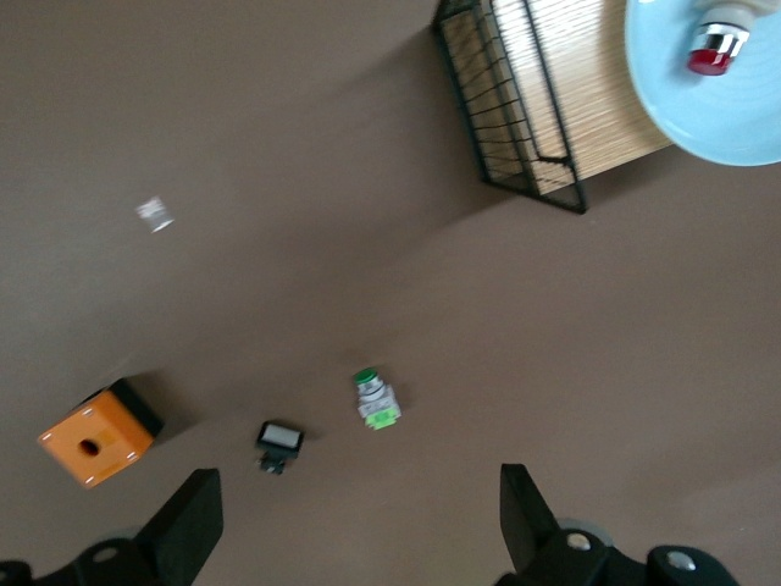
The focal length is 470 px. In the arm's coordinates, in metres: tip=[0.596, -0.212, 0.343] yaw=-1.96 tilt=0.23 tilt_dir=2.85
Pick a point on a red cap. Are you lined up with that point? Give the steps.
Red cap: at (709, 55)
Going straight down, the gripper lands at: (375, 251)
Gap right in the image: about 0.211 m
Gap up in the image: about 0.158 m
Image right, in the arm's axes = (cos(yaw), sin(yaw)) = (cos(-1.96), sin(-1.96)) = (-0.379, -0.925)
Image up, in the arm's axes = (-sin(yaw), cos(yaw)) = (0.925, -0.379)
Move = gap right * image right + gap up * image up = 0.211 * (-0.379, -0.925) + 0.158 * (0.925, -0.379) = (0.066, -0.255) m
New position = tip + move = (0.596, -0.212) + (0.066, -0.255) = (0.662, -0.467) m
Length of the move = sqrt(0.066^2 + (-0.255)^2) = 0.263 m
Lined up (within 0.02 m)? 0.263 >= 0.02, so no
